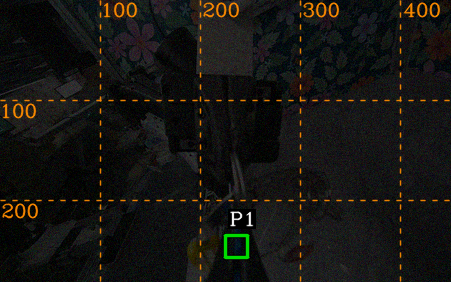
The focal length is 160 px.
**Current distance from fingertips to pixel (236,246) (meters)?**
0.026

